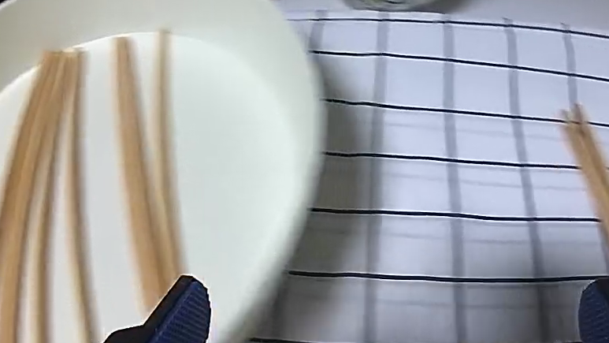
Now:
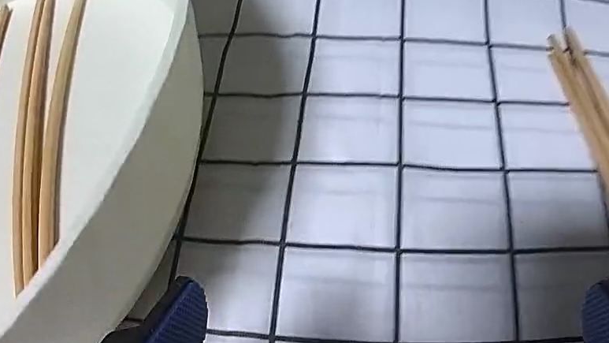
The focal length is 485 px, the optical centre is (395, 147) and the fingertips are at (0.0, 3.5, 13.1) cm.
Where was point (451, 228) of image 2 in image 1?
[492, 263]
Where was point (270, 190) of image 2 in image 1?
[354, 233]
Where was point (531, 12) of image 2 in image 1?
[549, 89]
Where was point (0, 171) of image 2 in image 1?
[107, 204]
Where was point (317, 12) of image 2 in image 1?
[377, 84]
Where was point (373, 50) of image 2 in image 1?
[426, 119]
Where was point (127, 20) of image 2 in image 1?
[218, 78]
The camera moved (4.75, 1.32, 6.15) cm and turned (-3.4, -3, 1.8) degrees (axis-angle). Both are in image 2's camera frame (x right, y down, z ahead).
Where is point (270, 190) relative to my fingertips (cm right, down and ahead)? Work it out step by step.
Match in image 1: (354, 233)
Lens distortion: small
Corrected for the turn = (354, 233) rotated by (3.4, 3, -1.8) degrees = (382, 204)
Disparity in x = 382 - 270 = 112 px
Pixels from centre = 382 - 395 = -13 px
Depth = (focal length * move right - pixels from centre * move ahead) / disparity = (485 * 4.75 - (-13) * 6.15) / 112 = (2303.75 - (-79.95)) / 112 = 2383.7 / 112 = 21.3 cm
Right of the camera = (x - centre x) * depth / focal length = (270 - 395) * 21.3 / 485 = -5.5 cm
Down from the camera = (y - centre y) * depth / focal length = (190 - 147) * 21.3 / 485 = 1.9 cm
From the fingertips = (right, down, depth) - fingertips = (-5.5, 1.9, 21.3) - (0.0, 3.5, 13.1) = (-5.5, -1.6, 8.2) cm
If I closed now, would that point be between the fingertips? no
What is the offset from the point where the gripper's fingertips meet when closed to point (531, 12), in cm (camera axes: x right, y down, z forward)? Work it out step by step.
Match in image 1: (549, 89)
Lens distortion: small
Corrected for the turn = (549, 89) rotated by (3.4, 3, -1.8) degrees = (577, 53)
Disparity in x = 577 - 531 = 46 px
Pixels from centre = 577 - 395 = 182 px
Depth = (focal length * move right - pixels from centre * move ahead) / disparity = (485 * 4.75 - 182 * 6.15) / 46 = (2303.75 - 1119.3) / 46 = 1184.45 / 46 = 25.7 cm
Right of the camera ≈ 7.6 cm
Down from the camera ≈ -7.6 cm
From the fingertips = (right, down, depth) - fingertips = (7.6, -7.6, 25.7) - (0.0, 3.5, 13.1) = (7.6, -11.1, 12.6) cm
If I closed now, would that point be between the fingertips? no
